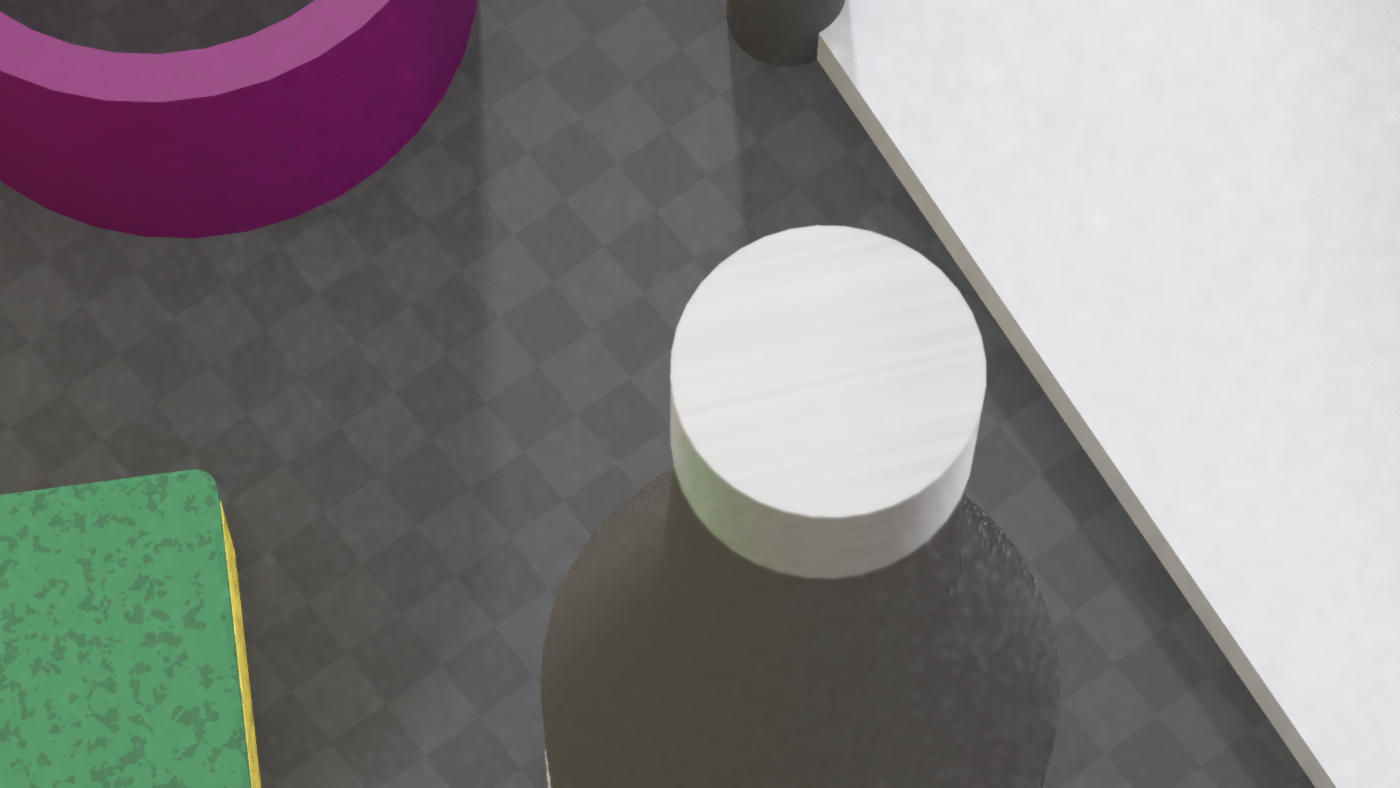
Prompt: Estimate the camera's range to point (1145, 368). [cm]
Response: Along the camera's viewing axis, point (1145, 368) is 64.3 cm out.

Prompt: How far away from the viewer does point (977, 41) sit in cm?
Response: The estimated depth of point (977, 41) from the camera is 66.4 cm.

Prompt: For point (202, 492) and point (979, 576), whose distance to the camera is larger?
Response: Of point (202, 492) and point (979, 576), the more distant from the viewpoint is point (202, 492).

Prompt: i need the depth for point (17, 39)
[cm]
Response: From the lens, point (17, 39) is about 62.0 cm away.

